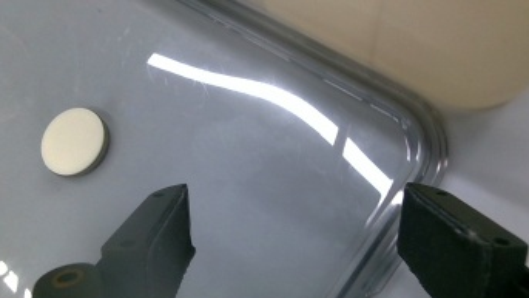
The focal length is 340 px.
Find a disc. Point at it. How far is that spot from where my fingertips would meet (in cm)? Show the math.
Where the fingertips would meet: at (291, 210), depth ≈ 11.2 cm
Disc: at (74, 141), depth ≈ 16.6 cm
Forward = object depth - fingertip depth = 16.6 - 11.2 = 5.4 cm
Right of the fingertips ≈ -10.3 cm
Down from the fingertips ≈ -3.0 cm
Total distance = √(forward² + right² + down²) = √(5.4² + (-10.3)² + (-3.0)²) = 12.0 cm
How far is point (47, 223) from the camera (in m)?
0.17
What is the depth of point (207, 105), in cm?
16.1
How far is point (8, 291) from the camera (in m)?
0.16
